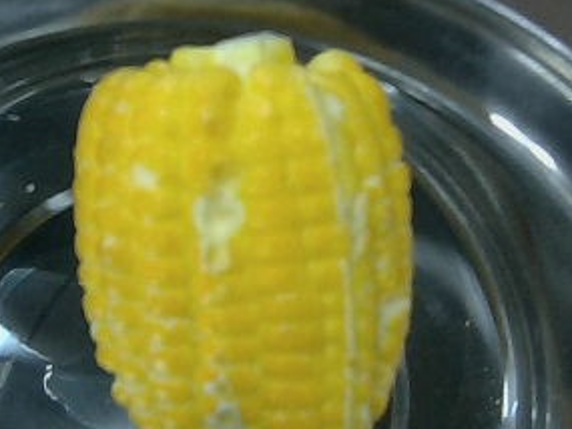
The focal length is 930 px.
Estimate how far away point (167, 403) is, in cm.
12.4
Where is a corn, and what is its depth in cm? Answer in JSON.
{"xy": [245, 239], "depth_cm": 12.0}
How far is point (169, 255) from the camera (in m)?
0.121
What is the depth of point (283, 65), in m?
0.131
